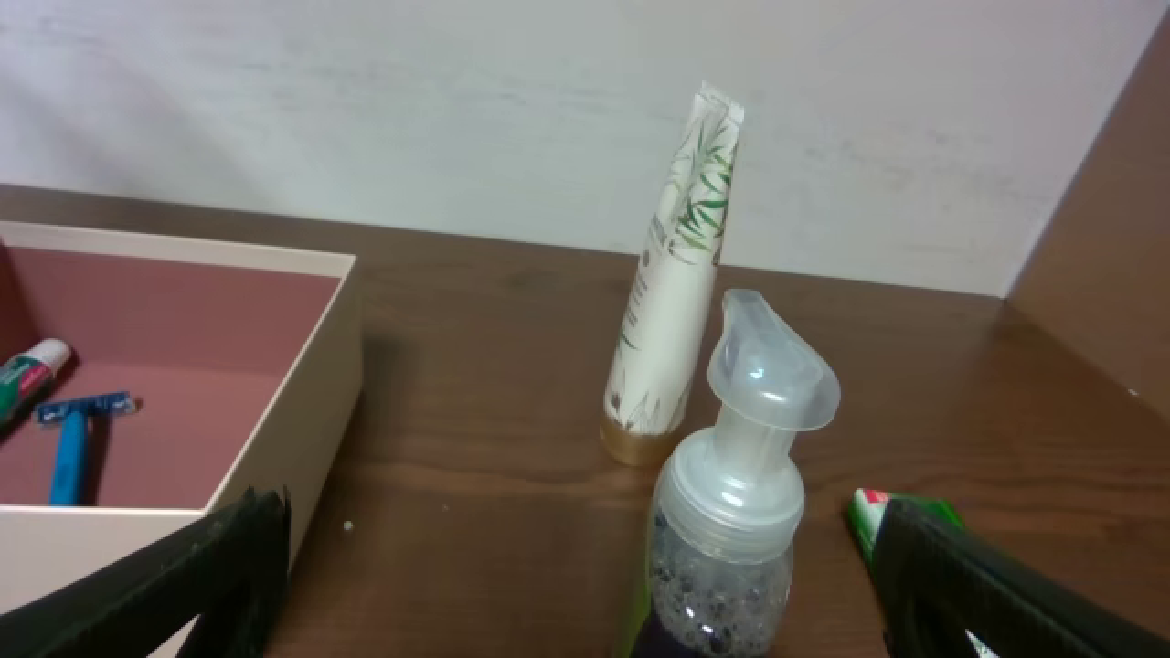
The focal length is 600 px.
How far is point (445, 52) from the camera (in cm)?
51.7
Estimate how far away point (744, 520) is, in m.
0.164
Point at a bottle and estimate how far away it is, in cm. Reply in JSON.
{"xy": [728, 492], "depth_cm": 16.6}
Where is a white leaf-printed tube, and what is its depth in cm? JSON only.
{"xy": [648, 390], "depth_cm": 32.6}
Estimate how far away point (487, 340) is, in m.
0.449
